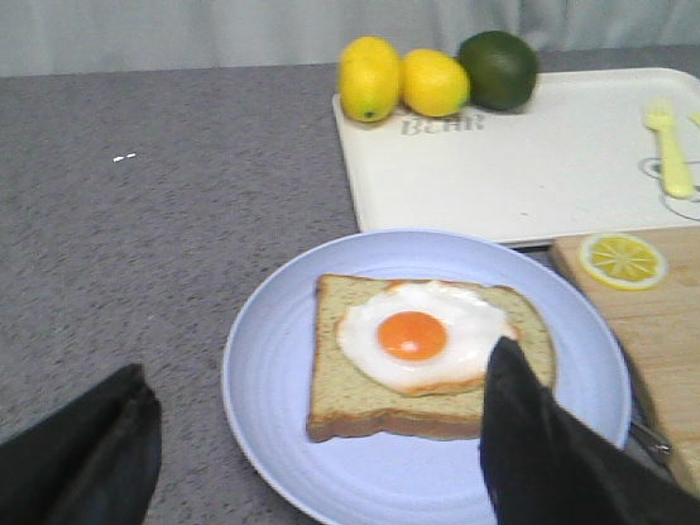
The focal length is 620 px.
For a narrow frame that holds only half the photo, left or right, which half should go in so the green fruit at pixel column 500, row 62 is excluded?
left
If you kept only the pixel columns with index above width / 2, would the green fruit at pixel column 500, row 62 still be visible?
yes
